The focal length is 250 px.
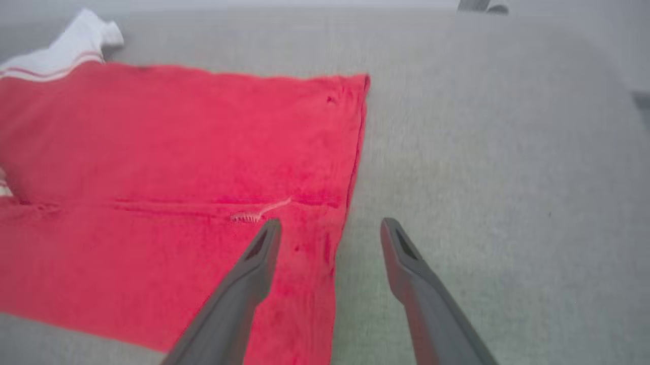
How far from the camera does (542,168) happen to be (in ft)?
0.64

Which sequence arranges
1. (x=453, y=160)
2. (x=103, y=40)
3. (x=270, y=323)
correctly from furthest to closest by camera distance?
(x=103, y=40), (x=453, y=160), (x=270, y=323)

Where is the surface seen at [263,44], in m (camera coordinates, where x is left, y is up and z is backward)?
(0.070, 0.155, -0.282)

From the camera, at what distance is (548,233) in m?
0.17

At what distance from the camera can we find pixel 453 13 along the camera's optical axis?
293mm

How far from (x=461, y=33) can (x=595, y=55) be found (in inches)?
5.66

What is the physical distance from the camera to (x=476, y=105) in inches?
9.11

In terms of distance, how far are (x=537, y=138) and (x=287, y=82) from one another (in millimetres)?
229

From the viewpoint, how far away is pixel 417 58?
26.1 cm

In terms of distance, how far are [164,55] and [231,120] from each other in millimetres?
145

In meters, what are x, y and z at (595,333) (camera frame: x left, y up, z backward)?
(-0.170, -0.096, -0.148)

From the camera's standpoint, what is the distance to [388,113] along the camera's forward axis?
23.2 cm

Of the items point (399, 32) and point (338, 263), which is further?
point (399, 32)

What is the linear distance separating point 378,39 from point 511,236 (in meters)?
0.23

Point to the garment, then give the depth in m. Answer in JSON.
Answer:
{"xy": [177, 142], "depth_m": 0.225}

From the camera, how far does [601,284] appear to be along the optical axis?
0.519ft

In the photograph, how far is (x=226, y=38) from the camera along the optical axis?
0.29 metres

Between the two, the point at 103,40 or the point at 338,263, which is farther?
the point at 103,40
